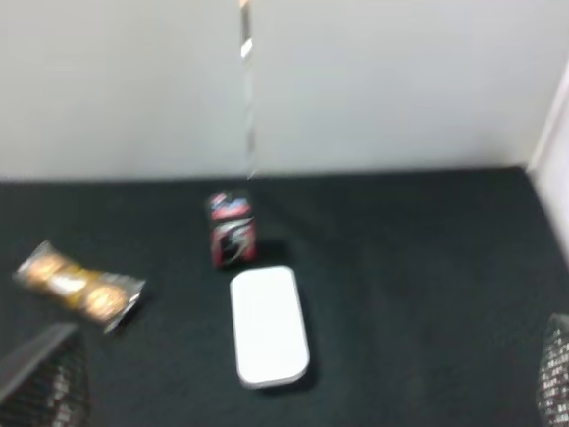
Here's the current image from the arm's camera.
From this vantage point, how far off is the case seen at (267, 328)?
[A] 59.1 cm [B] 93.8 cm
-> [A] 59.1 cm
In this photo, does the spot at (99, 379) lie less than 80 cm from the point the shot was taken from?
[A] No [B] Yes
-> [B] Yes
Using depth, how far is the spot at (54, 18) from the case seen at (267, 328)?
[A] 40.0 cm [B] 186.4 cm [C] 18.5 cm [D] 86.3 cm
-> [A] 40.0 cm
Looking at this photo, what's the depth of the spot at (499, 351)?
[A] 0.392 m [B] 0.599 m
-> [B] 0.599 m
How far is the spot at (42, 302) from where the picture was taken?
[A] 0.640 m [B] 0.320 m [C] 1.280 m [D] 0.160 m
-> [A] 0.640 m
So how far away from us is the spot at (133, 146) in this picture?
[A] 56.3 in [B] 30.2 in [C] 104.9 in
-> [B] 30.2 in
